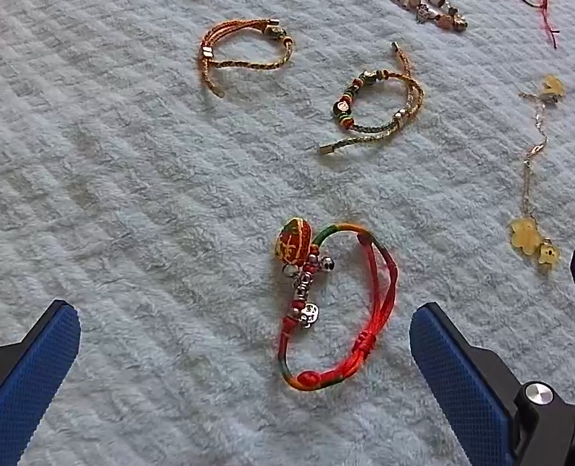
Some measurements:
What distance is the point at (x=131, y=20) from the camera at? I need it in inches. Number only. 9.1
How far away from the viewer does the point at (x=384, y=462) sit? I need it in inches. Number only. 5.7
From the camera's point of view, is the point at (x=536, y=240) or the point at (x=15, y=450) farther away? point at (x=536, y=240)
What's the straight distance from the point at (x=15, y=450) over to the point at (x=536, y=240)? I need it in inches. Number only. 9.4
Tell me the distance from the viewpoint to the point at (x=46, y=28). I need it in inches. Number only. 8.7
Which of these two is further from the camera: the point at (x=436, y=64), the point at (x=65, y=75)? point at (x=436, y=64)
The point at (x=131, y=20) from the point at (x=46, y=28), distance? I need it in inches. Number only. 2.5
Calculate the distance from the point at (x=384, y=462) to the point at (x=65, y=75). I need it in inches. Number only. 10.1
